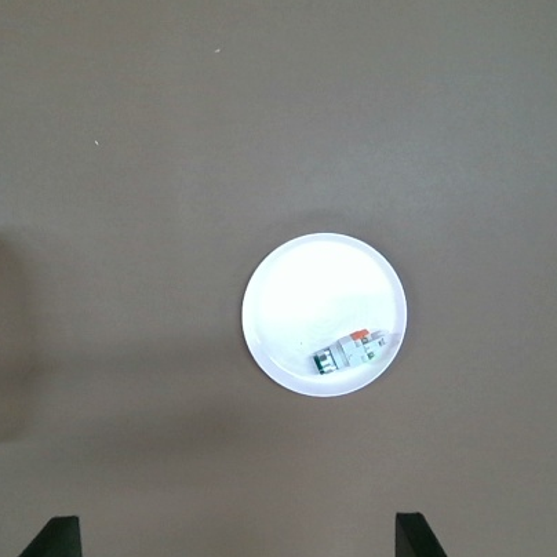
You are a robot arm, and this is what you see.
1. check: width of the white plate < 390 mm?
1) No
2) Yes
2)
2. If I'm looking through this camera, how far away is the white plate?
1) 607 mm
2) 341 mm
1)
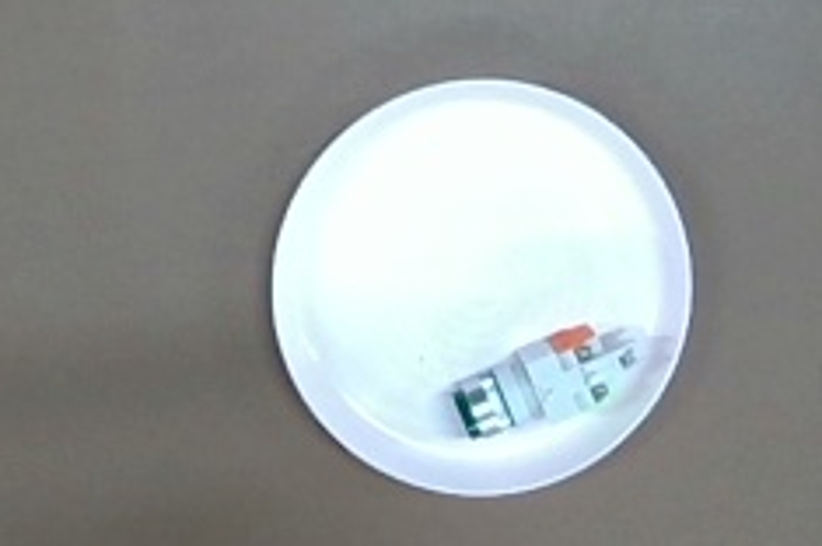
3. If I'm looking through this camera, how far away is the white plate?
1) 853 mm
2) 1201 mm
3) 606 mm
4) 1690 mm
3)
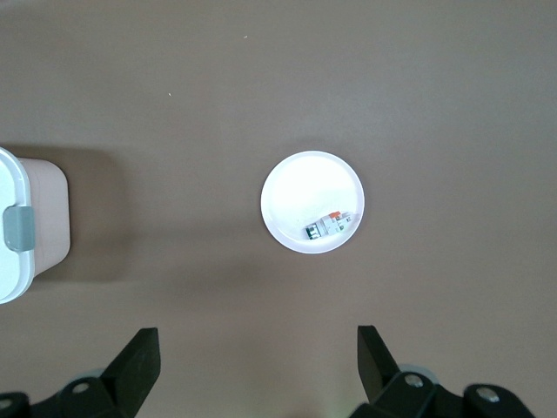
4. If I'm looking through this camera, how far away is the white plate?
1) 1003 mm
2) 611 mm
2)
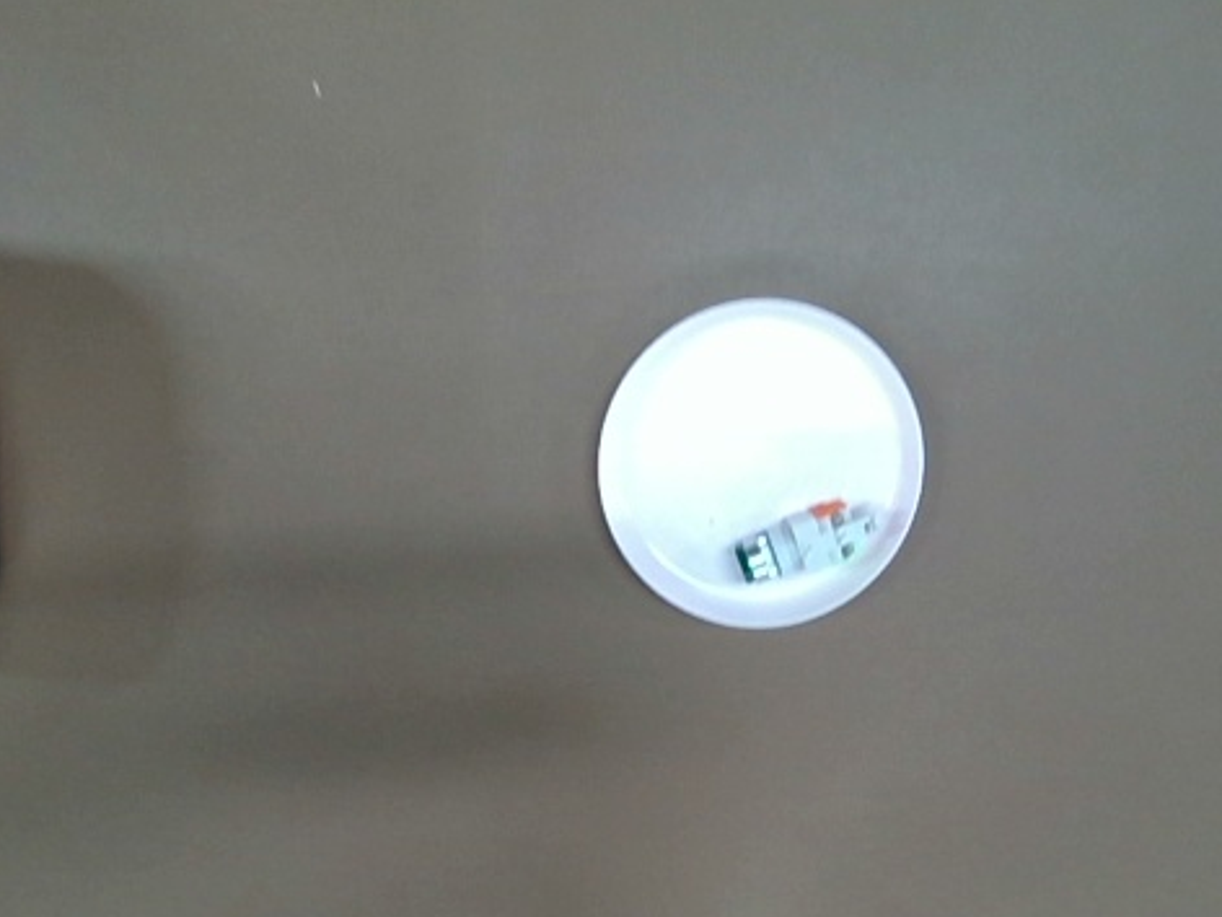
5. If I'm looking through this camera, how far away is the white plate at x=759, y=410?
1) 574 mm
2) 1184 mm
3) 135 mm
4) 278 mm
1)
